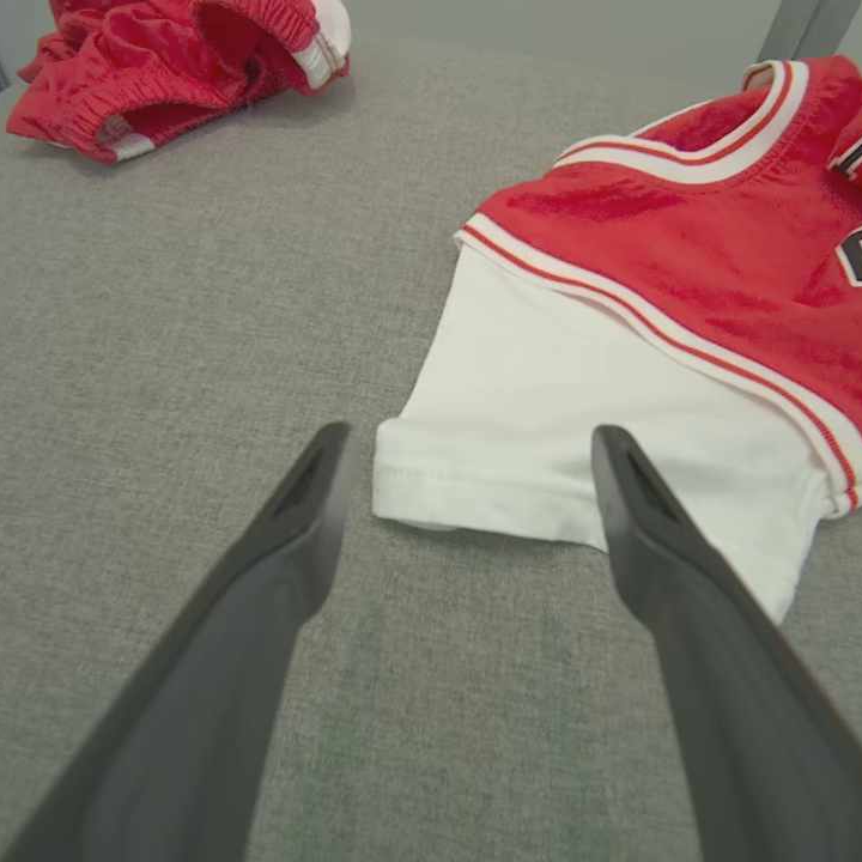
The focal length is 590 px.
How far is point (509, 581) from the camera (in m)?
0.159
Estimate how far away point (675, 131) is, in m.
0.252
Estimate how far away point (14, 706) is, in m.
0.138
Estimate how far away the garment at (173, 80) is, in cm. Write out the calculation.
True span: about 13.5 cm
Edge pixels: (26, 80), (329, 80)
Span in the image = 329 - 26 = 303 px
Distance = focal length * true span / span in the image = 590 * 13.5 / 303 = 26.3 cm
